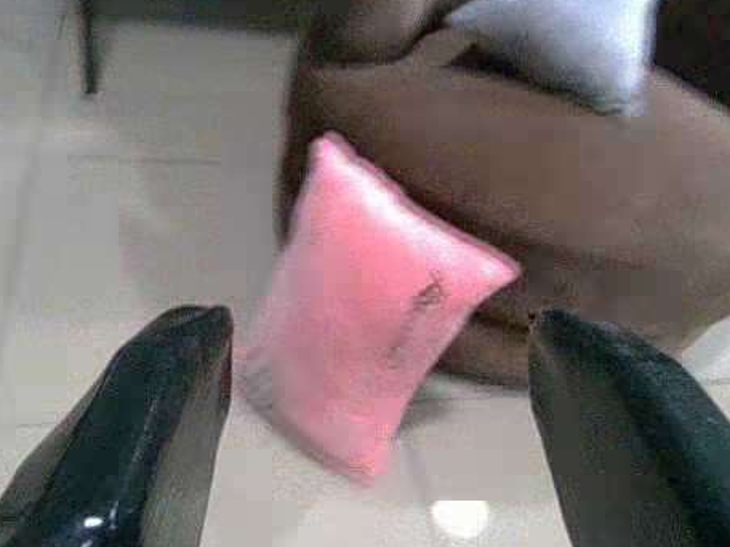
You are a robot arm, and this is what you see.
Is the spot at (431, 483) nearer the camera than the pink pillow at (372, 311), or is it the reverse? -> pink pillow at (372, 311)
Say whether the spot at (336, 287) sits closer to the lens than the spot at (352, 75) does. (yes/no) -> Yes
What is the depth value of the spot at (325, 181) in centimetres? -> 76.2
